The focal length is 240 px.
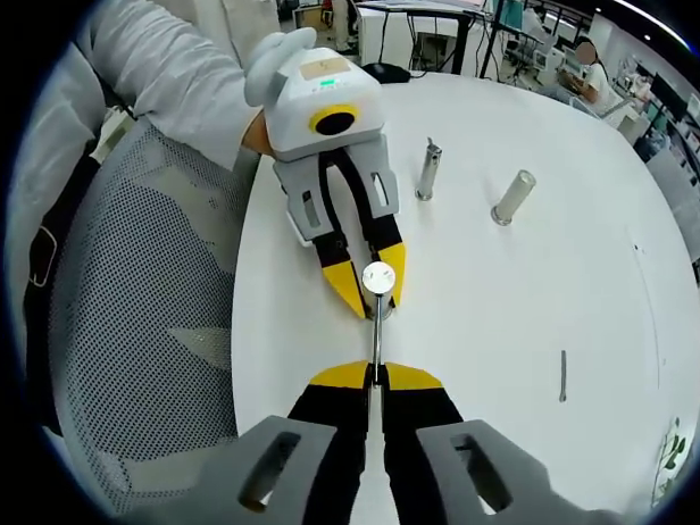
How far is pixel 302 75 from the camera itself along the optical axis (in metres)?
0.090

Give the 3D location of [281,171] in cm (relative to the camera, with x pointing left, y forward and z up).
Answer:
(4.8, 15.4, 6.3)

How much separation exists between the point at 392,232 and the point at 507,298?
0.126m

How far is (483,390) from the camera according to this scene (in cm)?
15.4

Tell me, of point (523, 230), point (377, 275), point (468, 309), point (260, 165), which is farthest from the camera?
point (260, 165)

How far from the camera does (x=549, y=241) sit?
203mm

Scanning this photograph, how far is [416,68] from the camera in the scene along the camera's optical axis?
1710mm

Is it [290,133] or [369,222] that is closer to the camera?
[290,133]

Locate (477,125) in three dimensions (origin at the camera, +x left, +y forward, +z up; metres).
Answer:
(-0.198, 0.295, 0.217)

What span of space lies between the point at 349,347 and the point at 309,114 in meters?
0.161

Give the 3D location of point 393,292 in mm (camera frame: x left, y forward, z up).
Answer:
(-32, 174, -22)

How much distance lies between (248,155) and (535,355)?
15.70 inches

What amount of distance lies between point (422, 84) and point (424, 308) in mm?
431

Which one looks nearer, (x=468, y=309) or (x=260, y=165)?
(x=468, y=309)

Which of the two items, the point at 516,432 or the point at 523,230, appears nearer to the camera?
the point at 516,432

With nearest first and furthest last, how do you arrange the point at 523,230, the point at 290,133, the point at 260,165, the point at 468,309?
the point at 290,133 < the point at 468,309 < the point at 523,230 < the point at 260,165

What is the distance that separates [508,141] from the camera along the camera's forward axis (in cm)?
27.8

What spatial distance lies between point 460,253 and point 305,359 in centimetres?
16.5

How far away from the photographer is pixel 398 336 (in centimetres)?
18.1

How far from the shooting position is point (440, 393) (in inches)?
2.99

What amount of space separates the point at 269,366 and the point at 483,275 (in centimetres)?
20.2

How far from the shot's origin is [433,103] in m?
0.324

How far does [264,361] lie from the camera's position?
7.09 inches
